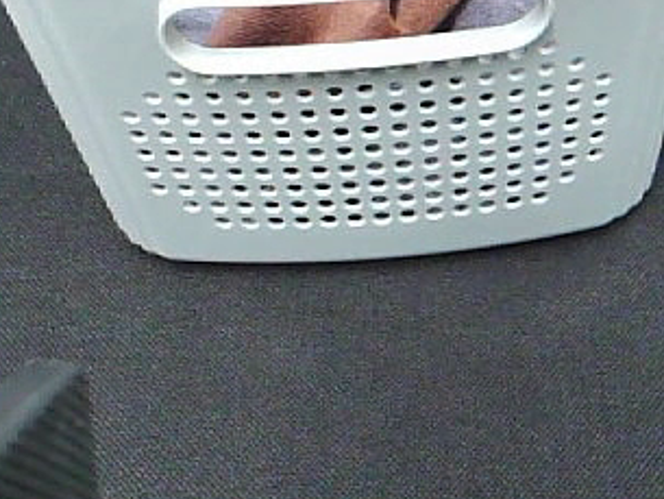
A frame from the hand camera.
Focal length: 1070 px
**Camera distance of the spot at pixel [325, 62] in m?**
0.344

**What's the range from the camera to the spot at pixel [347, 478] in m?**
0.393

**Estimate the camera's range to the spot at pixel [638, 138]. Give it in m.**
0.400

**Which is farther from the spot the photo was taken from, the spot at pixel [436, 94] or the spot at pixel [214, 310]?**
spot at pixel [214, 310]

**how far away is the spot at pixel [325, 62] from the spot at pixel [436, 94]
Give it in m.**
0.042

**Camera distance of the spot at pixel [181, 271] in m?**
0.456

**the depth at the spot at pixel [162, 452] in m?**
0.408

